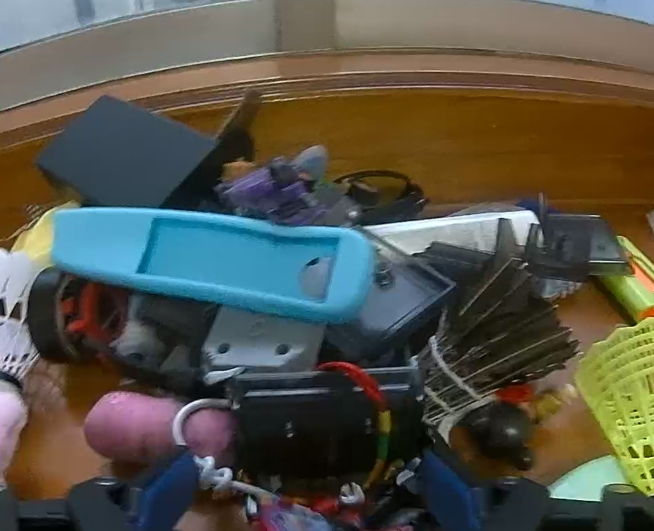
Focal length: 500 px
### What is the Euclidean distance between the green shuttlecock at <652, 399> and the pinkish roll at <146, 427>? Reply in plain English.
Around 17.9cm, point to point.

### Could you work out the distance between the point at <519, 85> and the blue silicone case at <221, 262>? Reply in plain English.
My estimate is 23.9cm.

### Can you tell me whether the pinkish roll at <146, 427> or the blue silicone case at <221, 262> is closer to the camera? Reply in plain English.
The pinkish roll is nearer.

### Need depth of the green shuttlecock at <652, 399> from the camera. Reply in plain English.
I'd say 14.7cm.

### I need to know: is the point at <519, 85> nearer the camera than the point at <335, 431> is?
No.

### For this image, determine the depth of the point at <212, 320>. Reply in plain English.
About 19.8cm.

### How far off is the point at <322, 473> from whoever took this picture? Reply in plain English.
The camera is 15.0cm from the point at <322, 473>.

